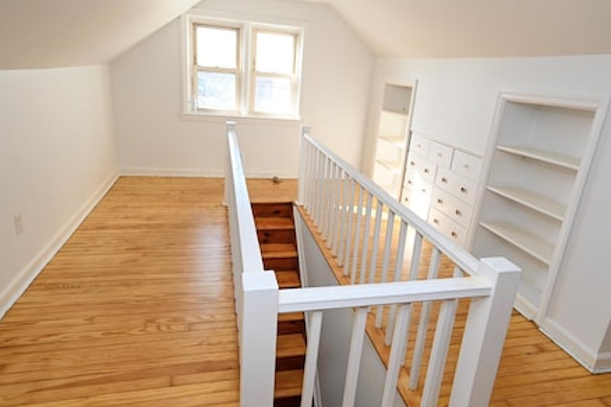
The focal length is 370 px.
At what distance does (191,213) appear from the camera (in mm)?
3723

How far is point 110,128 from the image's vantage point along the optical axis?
429 centimetres

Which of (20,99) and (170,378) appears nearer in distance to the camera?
(170,378)

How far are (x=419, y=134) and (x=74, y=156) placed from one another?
10.6 feet

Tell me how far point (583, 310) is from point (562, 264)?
265 mm

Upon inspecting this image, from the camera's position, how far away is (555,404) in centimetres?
175

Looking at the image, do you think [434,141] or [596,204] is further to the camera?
[434,141]

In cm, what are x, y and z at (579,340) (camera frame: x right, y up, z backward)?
(155, -77, -207)

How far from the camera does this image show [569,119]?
243 cm

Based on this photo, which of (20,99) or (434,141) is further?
(434,141)

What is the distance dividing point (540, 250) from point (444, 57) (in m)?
1.90

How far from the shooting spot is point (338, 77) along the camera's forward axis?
4663mm

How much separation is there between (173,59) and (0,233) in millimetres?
2854

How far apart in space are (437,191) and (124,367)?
276cm

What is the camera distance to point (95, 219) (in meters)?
3.43

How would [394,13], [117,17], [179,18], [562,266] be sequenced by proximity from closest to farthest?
1. [562,266]
2. [117,17]
3. [394,13]
4. [179,18]

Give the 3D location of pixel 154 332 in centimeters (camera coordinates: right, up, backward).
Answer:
(-83, -71, -209)

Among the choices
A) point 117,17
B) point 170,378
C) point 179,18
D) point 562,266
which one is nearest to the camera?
point 170,378

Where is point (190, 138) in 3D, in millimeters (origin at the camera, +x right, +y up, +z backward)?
(-1449, 835, -4659)

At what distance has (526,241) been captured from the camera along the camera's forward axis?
2534 millimetres

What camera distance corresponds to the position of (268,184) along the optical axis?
454 centimetres

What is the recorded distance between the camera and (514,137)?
8.85 feet

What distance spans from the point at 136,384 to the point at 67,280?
3.71 ft
